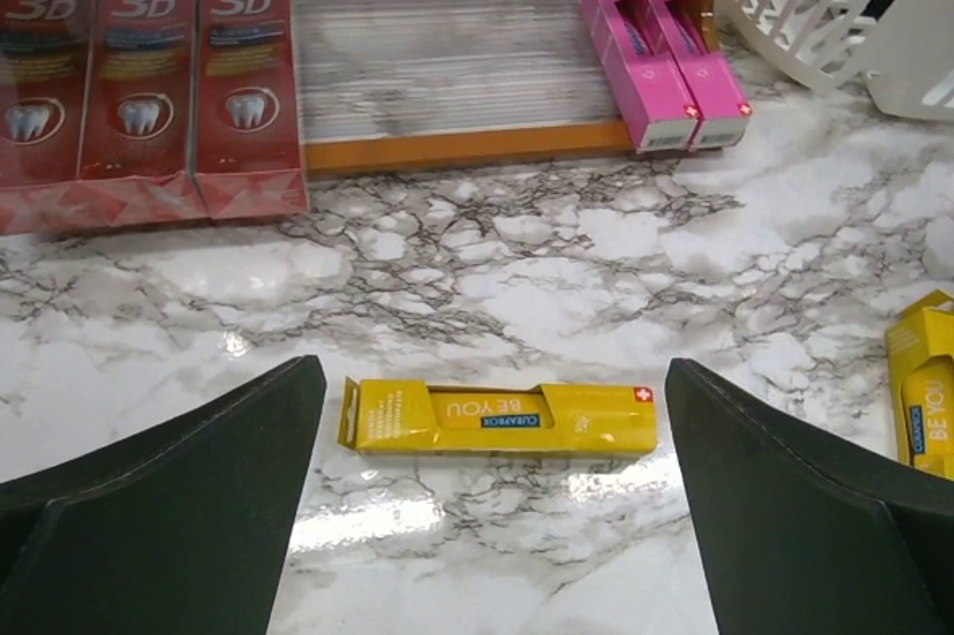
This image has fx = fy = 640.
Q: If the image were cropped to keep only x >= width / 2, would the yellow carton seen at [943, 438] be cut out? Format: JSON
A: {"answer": "no"}
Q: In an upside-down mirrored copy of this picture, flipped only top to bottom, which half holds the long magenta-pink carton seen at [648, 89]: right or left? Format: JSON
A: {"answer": "right"}
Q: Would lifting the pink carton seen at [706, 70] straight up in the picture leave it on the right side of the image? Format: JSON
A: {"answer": "yes"}
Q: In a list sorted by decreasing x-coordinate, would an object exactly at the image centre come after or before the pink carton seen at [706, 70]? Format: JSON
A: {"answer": "after"}
